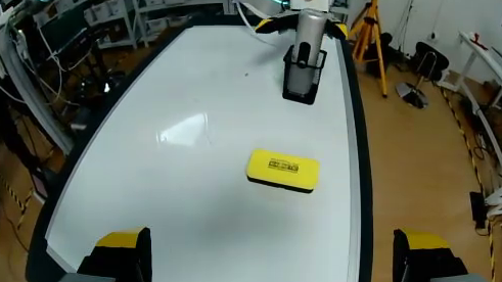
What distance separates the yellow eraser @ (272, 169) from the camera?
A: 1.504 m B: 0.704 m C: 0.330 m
C: 0.330 m
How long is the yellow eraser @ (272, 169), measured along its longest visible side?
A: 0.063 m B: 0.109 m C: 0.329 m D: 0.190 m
B: 0.109 m
